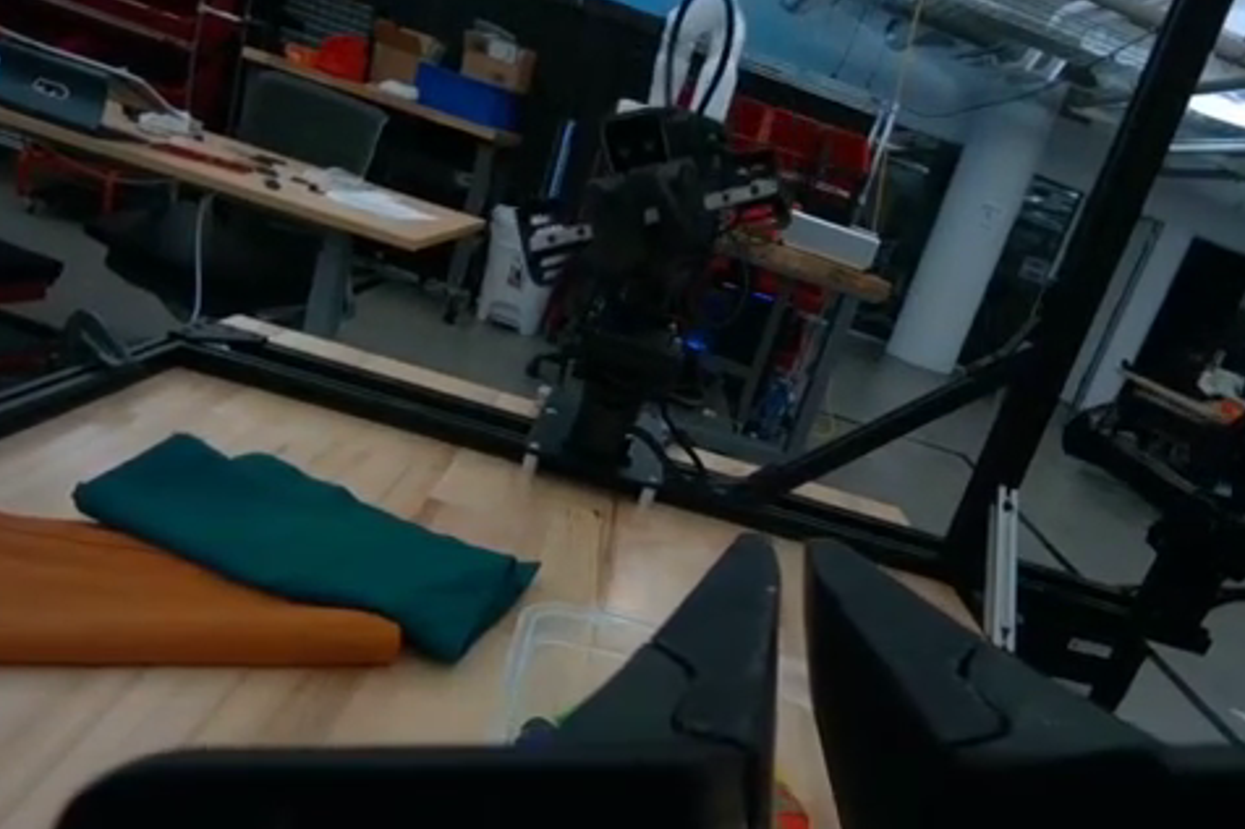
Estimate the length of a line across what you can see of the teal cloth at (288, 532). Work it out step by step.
True size ~ 23.7 cm
Endpoints: (124, 466), (498, 617)
Apparent size = sqrt((498 - 124)**2 + (617 - 466)**2) = 403 px
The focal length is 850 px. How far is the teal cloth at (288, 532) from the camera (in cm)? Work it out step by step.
Distance = focal length * true size / apparent size = 850 * 23.7 / 403 = 50.0 cm
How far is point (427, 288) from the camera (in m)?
4.64
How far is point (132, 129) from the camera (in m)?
2.12
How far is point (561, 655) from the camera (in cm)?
50.7
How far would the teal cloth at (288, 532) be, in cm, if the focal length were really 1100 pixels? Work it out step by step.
Distance = focal length * true size / apparent size = 1100 * 23.7 / 403 = 64.7 cm
